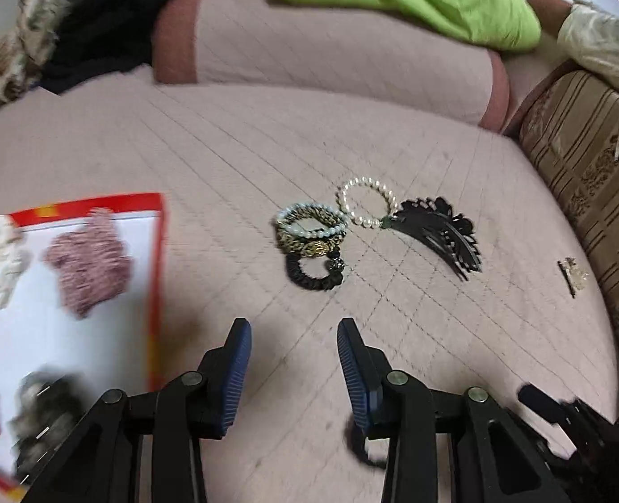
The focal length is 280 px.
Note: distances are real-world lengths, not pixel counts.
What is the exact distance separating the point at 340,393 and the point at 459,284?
0.548 feet

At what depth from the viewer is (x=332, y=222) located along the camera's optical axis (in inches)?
10.07

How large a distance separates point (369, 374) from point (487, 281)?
25.7 centimetres

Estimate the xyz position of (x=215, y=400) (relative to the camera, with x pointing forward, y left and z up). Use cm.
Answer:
(7.0, 2.8, -4.5)

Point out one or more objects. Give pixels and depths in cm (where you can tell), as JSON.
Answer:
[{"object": "black hair tie", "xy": [315, 269]}, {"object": "pearl bracelet", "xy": [365, 199]}, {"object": "red box", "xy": [154, 269], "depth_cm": 17.3}, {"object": "bed", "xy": [252, 144], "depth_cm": 30.2}, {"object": "black comb", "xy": [439, 233], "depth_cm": 25.8}]

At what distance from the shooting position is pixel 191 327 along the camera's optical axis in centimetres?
18.1

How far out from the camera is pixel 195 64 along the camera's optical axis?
375mm

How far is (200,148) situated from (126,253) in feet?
0.504

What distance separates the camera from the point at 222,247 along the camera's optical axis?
0.223 meters

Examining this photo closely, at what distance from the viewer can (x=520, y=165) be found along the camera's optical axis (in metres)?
0.460

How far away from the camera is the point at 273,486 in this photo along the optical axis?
130mm

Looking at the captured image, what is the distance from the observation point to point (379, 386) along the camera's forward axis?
74 millimetres

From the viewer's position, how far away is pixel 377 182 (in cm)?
29.6

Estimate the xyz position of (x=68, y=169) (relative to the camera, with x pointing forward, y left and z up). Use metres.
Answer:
(0.233, 0.300, 0.105)

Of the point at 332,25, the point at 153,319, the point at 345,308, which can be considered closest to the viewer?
the point at 153,319

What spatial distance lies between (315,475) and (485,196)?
40.4cm

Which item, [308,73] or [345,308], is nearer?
[345,308]

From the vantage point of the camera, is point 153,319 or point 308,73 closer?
point 153,319
